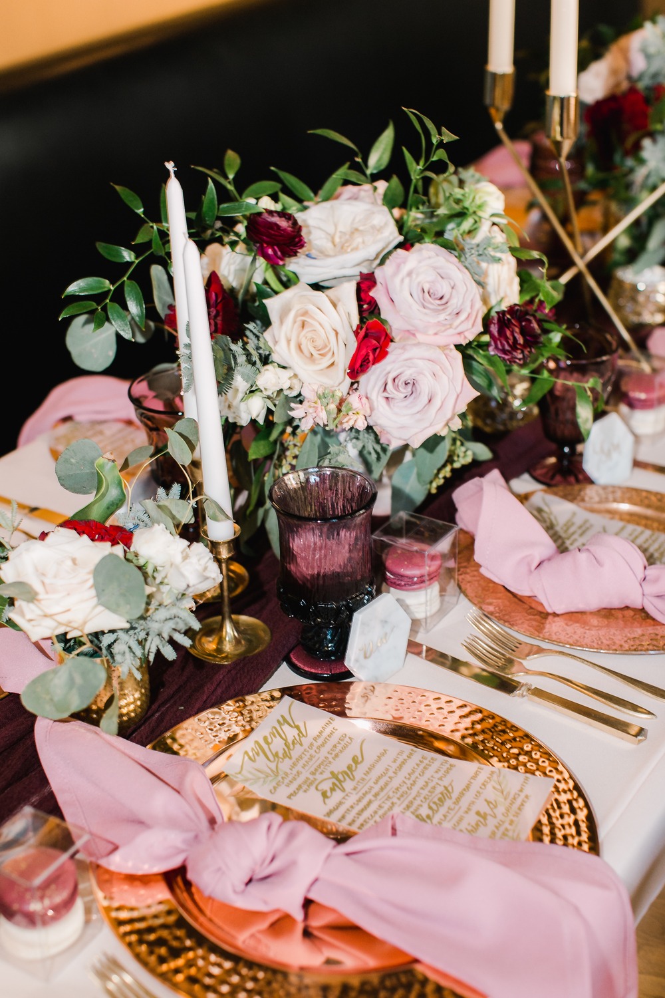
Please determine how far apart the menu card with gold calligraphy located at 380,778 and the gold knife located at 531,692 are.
0.132m
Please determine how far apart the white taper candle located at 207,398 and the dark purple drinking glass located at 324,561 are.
0.143m
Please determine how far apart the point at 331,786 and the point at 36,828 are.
0.185m
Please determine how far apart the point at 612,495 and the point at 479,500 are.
0.152m
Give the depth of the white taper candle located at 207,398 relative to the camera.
0.911m
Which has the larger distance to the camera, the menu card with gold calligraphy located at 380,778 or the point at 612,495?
the point at 612,495
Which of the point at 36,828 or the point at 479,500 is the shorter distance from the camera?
the point at 36,828
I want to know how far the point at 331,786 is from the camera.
0.893m
